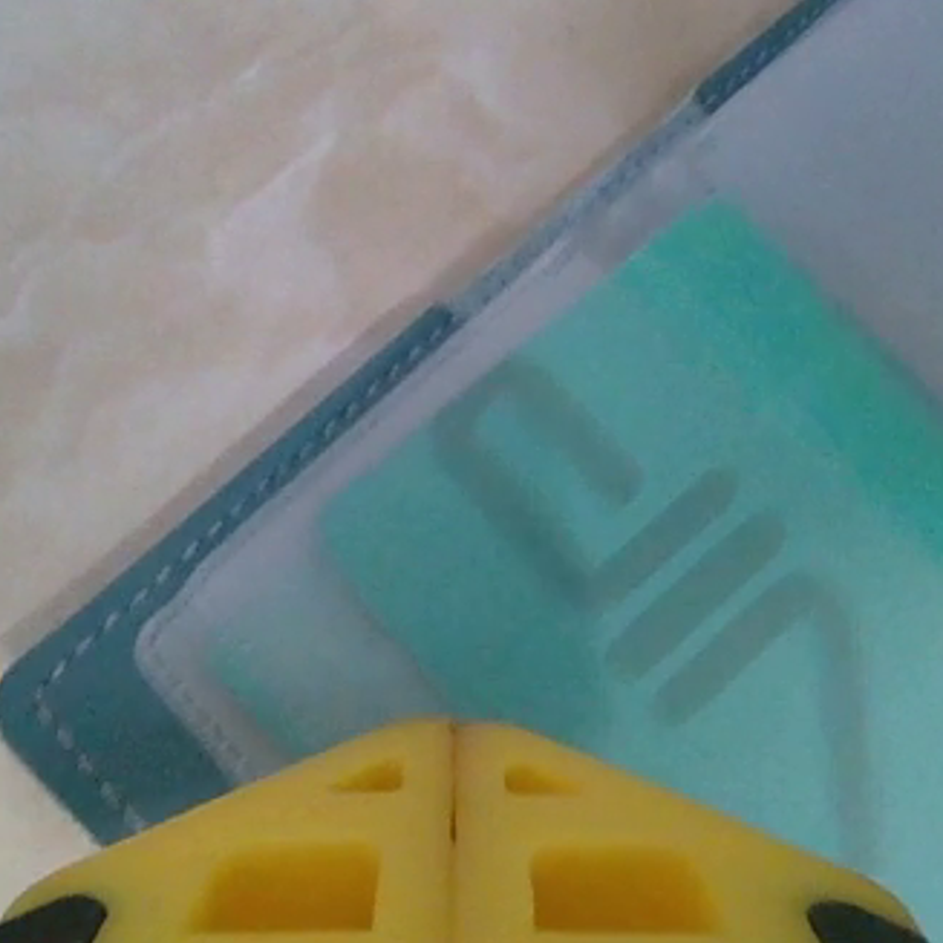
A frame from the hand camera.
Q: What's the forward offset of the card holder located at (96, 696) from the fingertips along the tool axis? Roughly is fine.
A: Around 1 centimeter
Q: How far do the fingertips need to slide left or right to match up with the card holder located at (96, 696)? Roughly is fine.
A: 3 centimeters to the left
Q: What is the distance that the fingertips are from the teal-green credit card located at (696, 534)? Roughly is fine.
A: Around 3 centimeters
